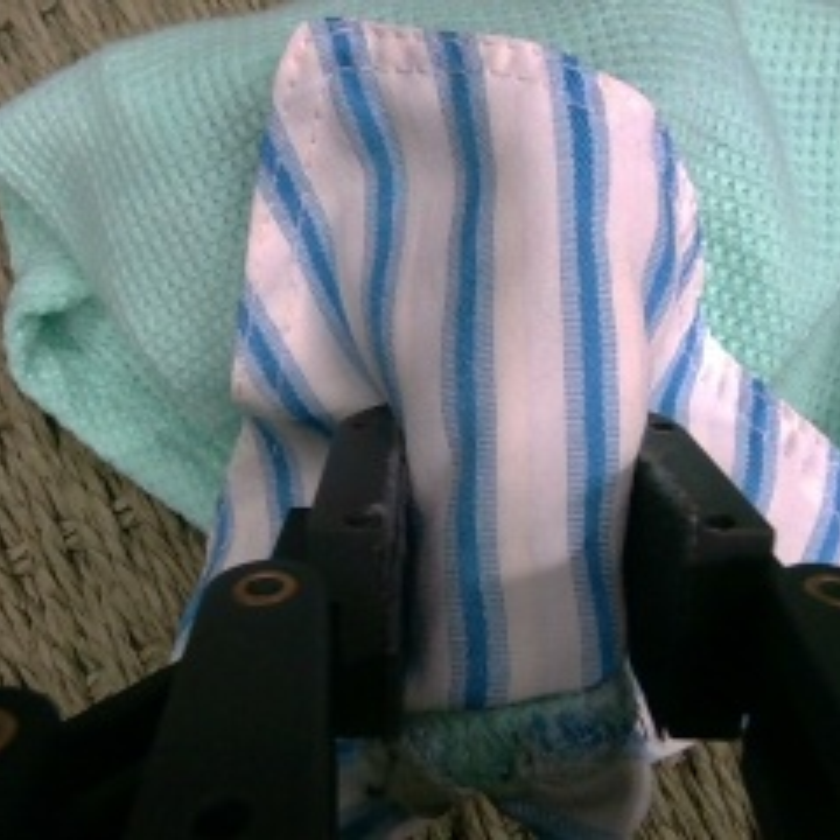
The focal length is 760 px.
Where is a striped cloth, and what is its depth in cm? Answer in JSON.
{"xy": [477, 243], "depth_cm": 8.6}
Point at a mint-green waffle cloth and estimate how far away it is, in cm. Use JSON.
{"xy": [778, 78], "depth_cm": 11.0}
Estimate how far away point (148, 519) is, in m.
0.140
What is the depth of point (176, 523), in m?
0.140
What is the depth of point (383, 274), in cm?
9.1
